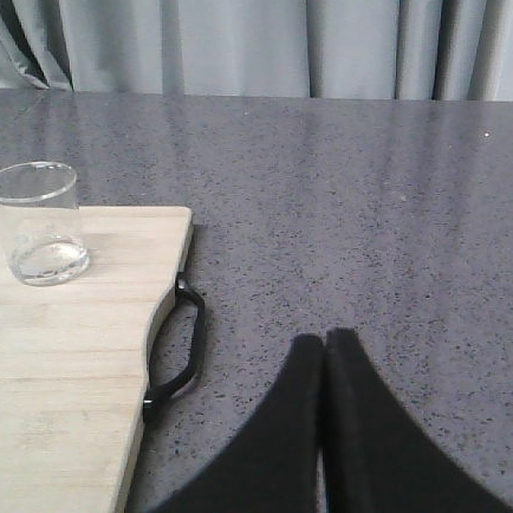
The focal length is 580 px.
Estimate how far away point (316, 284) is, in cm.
39.8
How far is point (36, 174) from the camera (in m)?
0.351
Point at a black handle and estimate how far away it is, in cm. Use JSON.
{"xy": [156, 395], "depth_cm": 28.7}
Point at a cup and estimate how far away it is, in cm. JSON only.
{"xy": [31, 196], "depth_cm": 33.6}
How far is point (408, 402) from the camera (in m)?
0.311
